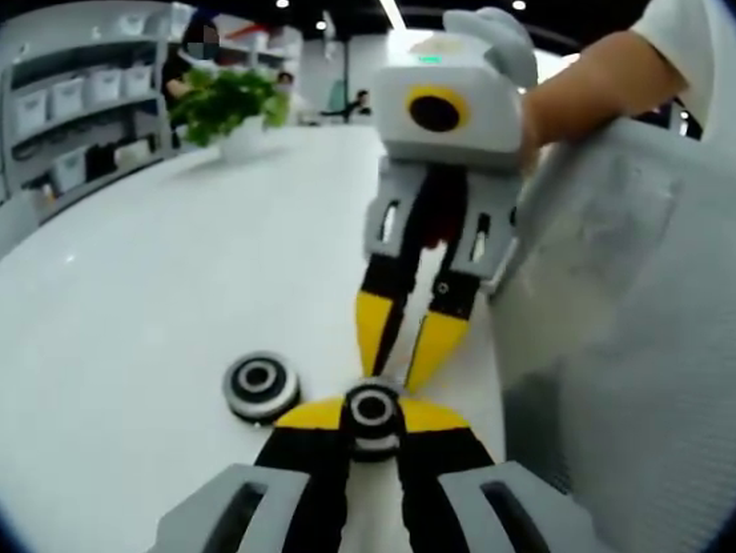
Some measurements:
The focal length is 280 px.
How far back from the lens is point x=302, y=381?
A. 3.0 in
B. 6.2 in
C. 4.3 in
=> B. 6.2 in
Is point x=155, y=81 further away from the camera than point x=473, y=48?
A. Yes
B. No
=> A. Yes
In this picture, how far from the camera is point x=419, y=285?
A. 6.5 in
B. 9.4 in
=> B. 9.4 in
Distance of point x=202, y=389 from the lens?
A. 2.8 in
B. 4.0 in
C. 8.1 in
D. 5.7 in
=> D. 5.7 in
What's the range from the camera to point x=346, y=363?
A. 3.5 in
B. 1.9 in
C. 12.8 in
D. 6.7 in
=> D. 6.7 in
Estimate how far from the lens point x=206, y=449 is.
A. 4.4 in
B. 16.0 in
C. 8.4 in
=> A. 4.4 in
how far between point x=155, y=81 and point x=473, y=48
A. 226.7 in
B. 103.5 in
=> B. 103.5 in
